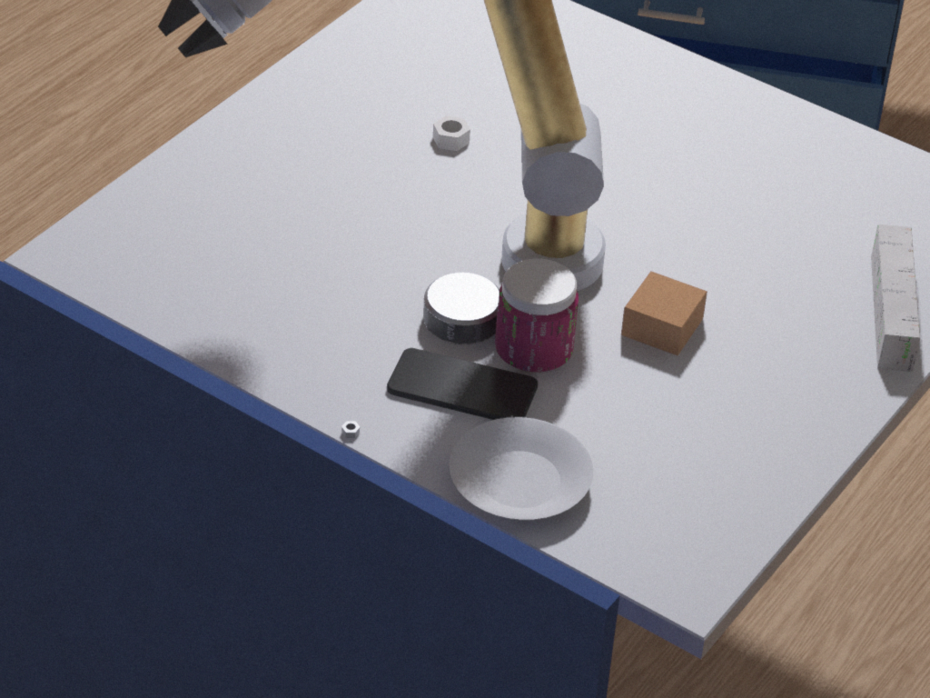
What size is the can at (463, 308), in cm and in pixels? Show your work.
True size: about 7.8 cm
Edge pixels: (423, 305), (496, 311)
Size in the image = sqrt((496 - 423)^2 + (311 - 305)^2) = 73 px
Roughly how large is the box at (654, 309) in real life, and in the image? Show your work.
True size: about 7.9 cm
Edge pixels: (629, 300), (698, 325)
Size in the image = sqrt((698 - 629)^2 + (325 - 300)^2) = 73 px
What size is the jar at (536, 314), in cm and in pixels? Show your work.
True size: about 11.7 cm
Edge pixels: (531, 371), (542, 259)
Size in the image = sqrt((542 - 531)^2 + (371 - 259)^2) = 113 px
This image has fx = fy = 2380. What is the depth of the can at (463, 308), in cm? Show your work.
Depth = focal length * true size / size in the image = 2380 * 7.8 / 73 = 254.3 cm
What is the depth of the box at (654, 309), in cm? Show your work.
Depth = focal length * true size / size in the image = 2380 * 7.9 / 73 = 257.6 cm
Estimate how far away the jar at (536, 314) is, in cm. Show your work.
Depth = focal length * true size / size in the image = 2380 * 11.7 / 113 = 246.4 cm
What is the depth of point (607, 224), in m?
2.70
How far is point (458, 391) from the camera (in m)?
2.48
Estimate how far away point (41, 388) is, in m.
2.27
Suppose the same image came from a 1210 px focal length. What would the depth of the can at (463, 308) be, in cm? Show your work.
Depth = focal length * true size / size in the image = 1210 * 7.8 / 73 = 129.3 cm
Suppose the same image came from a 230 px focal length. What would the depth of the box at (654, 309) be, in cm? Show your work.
Depth = focal length * true size / size in the image = 230 * 7.9 / 73 = 24.9 cm
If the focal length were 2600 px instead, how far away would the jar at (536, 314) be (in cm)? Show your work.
Depth = focal length * true size / size in the image = 2600 * 11.7 / 113 = 269.2 cm
